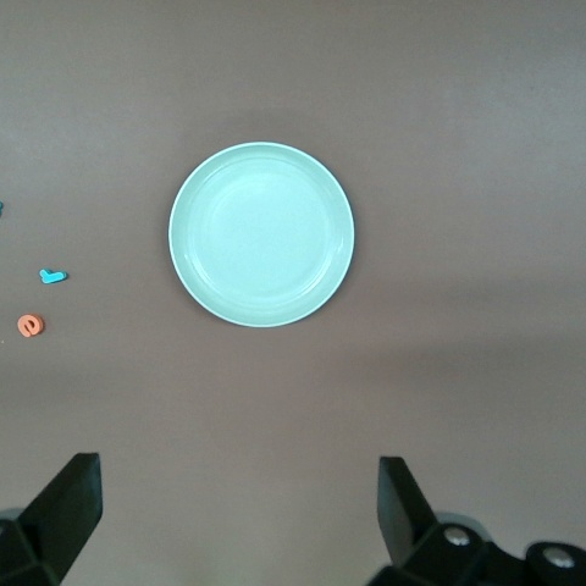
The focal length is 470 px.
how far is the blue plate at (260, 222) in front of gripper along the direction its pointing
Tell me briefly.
Something like 37.5 centimetres.
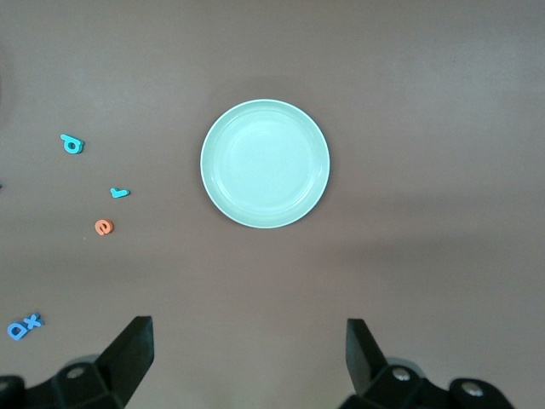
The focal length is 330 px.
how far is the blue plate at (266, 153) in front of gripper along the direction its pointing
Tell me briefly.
Something like 37.5 centimetres.
